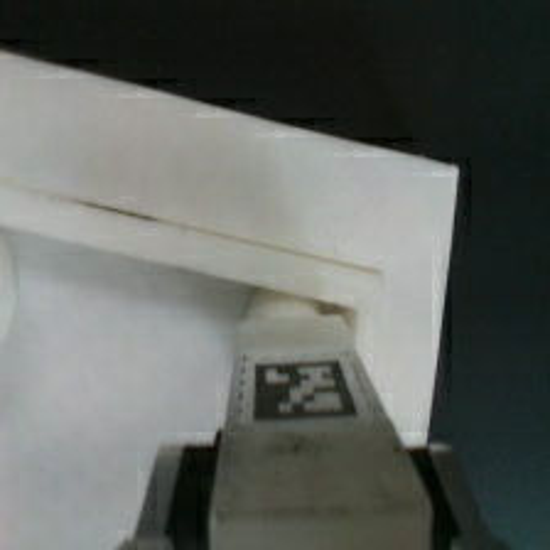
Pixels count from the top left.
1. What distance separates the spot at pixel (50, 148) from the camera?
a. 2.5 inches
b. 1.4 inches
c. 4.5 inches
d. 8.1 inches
c
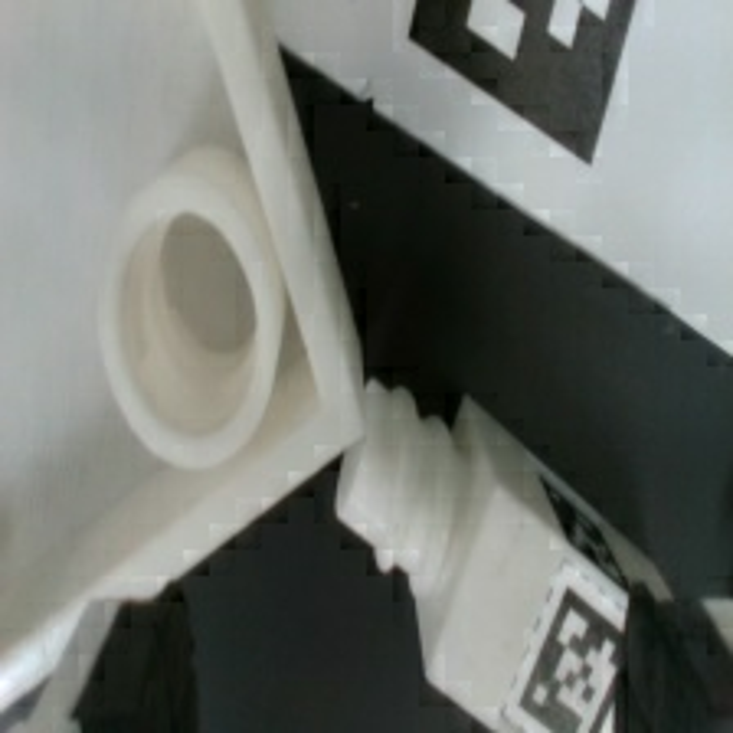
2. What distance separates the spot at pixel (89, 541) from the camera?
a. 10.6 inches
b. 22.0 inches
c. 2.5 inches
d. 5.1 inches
d
